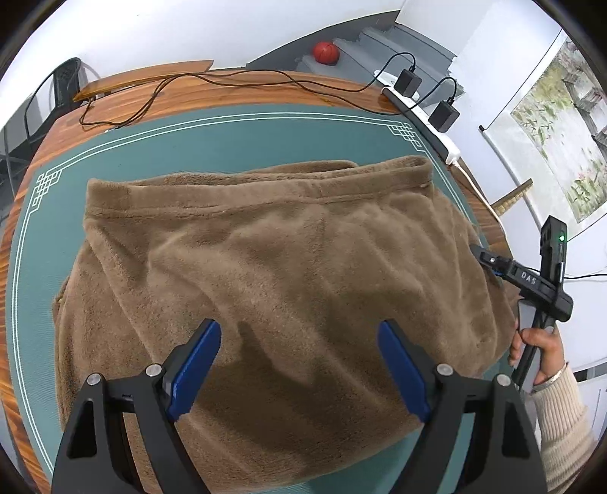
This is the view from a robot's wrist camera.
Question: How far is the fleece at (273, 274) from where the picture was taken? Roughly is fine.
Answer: 17 centimeters

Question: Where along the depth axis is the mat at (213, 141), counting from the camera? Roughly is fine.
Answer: 26 centimeters

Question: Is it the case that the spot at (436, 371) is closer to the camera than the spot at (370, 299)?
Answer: Yep

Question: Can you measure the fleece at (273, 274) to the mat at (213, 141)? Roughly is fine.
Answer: 21 centimeters

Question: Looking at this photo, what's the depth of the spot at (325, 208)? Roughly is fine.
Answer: 21 centimeters

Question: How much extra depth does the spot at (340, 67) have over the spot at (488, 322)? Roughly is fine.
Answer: 101 centimeters

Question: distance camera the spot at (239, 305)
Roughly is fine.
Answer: 16 centimeters

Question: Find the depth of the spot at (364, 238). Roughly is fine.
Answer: 20 centimeters

